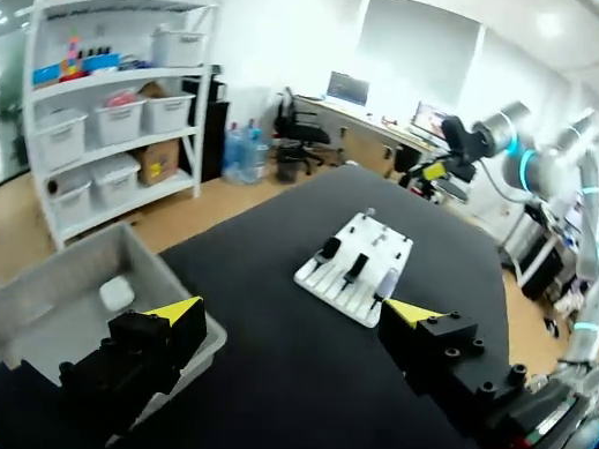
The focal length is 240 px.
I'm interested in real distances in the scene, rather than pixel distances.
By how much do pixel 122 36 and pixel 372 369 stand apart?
6.481ft

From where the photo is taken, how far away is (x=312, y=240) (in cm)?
49.3

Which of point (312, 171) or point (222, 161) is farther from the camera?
point (312, 171)

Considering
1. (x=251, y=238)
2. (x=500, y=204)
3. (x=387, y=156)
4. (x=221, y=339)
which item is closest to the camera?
(x=221, y=339)

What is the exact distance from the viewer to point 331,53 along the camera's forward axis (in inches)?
106.26

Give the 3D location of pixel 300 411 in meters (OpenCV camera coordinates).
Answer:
(0.003, 0.221, 0.225)

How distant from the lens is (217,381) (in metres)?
0.23

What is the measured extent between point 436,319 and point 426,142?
104.08 inches

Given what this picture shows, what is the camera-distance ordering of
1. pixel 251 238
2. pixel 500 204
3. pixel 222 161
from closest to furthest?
pixel 251 238 → pixel 222 161 → pixel 500 204

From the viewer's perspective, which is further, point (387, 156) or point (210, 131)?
point (210, 131)

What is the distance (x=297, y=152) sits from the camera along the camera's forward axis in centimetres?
252.0

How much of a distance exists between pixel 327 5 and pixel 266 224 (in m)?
3.17

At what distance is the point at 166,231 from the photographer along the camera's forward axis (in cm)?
143.8

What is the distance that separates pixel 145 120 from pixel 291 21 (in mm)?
1930

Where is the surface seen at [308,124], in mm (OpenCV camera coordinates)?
(110, -1135, 2592)

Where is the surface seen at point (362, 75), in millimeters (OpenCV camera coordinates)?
(836, -1903, 2634)

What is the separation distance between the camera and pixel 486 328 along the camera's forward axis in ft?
1.20

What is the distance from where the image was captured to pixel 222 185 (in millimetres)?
2054

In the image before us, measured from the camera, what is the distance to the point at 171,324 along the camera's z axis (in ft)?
0.24

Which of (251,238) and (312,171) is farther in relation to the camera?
(312,171)

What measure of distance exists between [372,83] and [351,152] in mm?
1394

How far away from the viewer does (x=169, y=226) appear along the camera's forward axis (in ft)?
4.84

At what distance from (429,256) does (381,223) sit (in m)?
0.15
